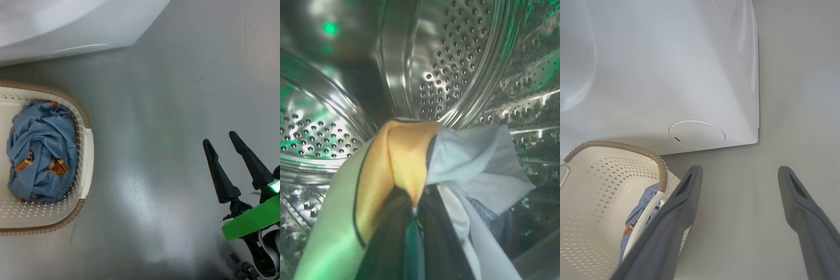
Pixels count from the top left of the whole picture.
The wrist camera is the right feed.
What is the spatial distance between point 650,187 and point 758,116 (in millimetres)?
254

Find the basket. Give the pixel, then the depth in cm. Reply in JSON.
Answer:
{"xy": [602, 194], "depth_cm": 49.4}

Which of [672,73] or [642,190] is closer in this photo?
[672,73]

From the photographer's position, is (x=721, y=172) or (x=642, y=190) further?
(x=642, y=190)

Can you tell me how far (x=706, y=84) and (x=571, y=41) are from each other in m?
0.151

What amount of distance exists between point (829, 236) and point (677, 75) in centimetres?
21.2

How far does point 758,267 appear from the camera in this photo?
0.278 metres

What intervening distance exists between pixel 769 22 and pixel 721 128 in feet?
1.524

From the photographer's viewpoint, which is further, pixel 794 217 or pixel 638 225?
pixel 638 225

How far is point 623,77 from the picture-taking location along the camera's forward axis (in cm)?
24.7

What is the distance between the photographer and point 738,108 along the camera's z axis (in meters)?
0.272

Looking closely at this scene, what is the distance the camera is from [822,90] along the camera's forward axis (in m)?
0.371

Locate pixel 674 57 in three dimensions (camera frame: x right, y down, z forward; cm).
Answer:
(-2.5, -8.5, 20.6)

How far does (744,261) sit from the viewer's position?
0.960 feet

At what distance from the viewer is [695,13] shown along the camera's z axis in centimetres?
16.6

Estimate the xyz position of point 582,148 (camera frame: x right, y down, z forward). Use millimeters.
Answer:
(-224, 18, 411)

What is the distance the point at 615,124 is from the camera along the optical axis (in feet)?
1.143

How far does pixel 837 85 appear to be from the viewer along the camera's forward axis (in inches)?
14.19
